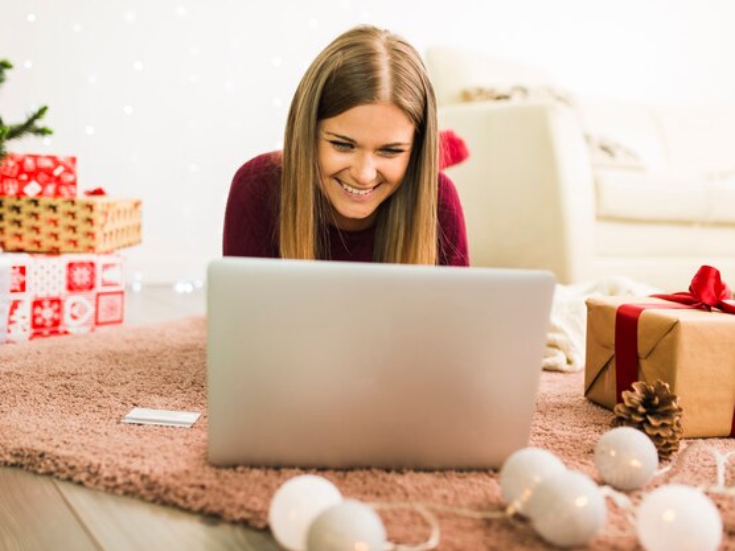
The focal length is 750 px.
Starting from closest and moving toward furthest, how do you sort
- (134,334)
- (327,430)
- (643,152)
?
(327,430) < (134,334) < (643,152)

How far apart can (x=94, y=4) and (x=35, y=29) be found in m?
0.23

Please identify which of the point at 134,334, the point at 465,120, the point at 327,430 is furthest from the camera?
the point at 465,120

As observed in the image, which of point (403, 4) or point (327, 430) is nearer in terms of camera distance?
point (327, 430)

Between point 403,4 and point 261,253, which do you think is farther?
point 403,4

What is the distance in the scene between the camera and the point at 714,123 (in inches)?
141

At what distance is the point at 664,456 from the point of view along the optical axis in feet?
3.32

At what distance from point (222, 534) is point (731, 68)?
472 cm

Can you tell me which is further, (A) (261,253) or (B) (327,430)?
(A) (261,253)

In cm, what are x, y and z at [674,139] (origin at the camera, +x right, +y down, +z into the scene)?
(141, -62, 343)

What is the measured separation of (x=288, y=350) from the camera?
0.77 m

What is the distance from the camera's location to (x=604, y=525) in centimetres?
75

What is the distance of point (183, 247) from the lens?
2.91 metres

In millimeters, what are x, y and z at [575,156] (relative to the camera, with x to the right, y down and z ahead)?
(676, -386, 2431)

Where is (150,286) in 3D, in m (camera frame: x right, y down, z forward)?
(-0.83, 0.04, 2.85)

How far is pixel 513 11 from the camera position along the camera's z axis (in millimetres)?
3673

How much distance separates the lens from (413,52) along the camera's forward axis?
4.19ft

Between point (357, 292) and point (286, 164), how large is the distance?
58cm

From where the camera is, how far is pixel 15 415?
1.09 meters

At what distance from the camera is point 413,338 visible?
0.77 metres

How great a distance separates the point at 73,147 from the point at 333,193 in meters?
1.74

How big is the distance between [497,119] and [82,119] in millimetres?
1472

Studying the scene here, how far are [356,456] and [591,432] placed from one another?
444mm
